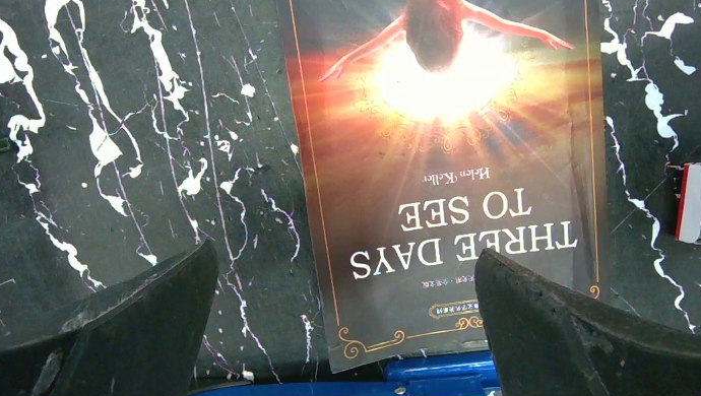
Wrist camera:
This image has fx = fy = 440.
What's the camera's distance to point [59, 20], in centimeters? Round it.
21 cm
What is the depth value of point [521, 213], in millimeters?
212 mm
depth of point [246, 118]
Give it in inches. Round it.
9 in
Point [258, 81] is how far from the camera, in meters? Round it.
0.21 m
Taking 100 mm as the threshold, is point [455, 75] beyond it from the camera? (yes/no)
yes
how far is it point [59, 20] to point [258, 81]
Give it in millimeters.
102 mm
